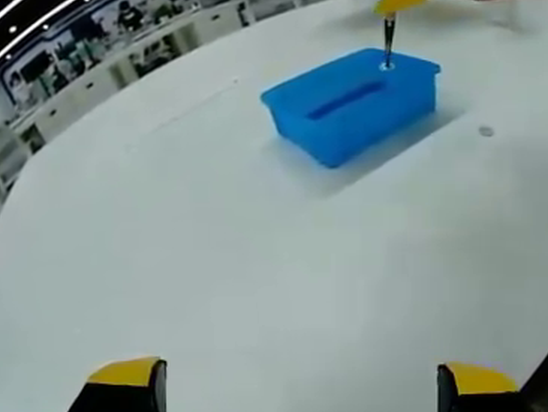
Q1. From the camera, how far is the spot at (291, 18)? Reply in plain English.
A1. The distance from the camera to the spot at (291, 18) is 89.9 centimeters.

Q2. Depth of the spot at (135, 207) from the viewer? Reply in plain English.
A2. The range from the camera to the spot at (135, 207) is 35.7 centimeters.

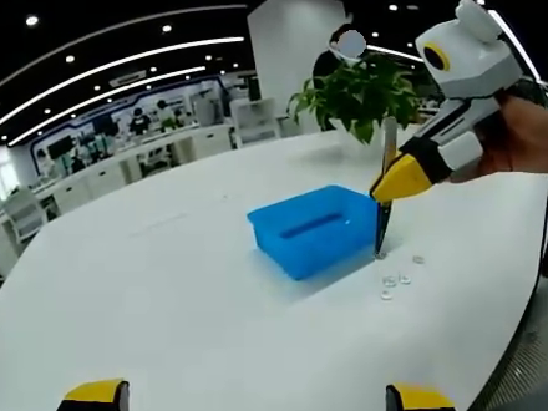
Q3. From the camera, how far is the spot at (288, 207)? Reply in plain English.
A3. The distance from the camera to the spot at (288, 207) is 40.0 centimeters.

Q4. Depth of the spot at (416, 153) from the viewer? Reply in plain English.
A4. The range from the camera to the spot at (416, 153) is 17.3 centimeters.

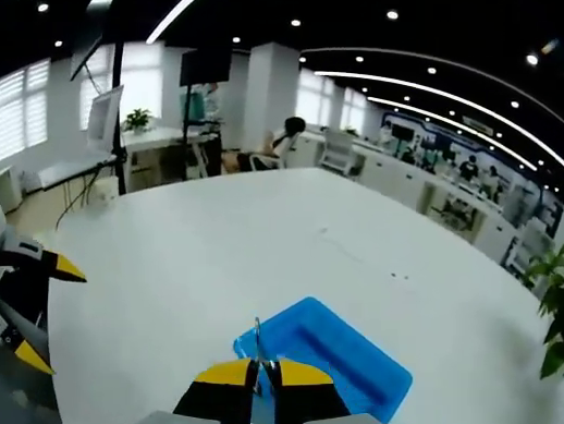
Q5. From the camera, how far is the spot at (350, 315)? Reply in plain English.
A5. The distance from the camera to the spot at (350, 315) is 31.5 centimeters.

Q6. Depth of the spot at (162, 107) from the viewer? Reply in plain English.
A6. The range from the camera to the spot at (162, 107) is 367.1 centimeters.

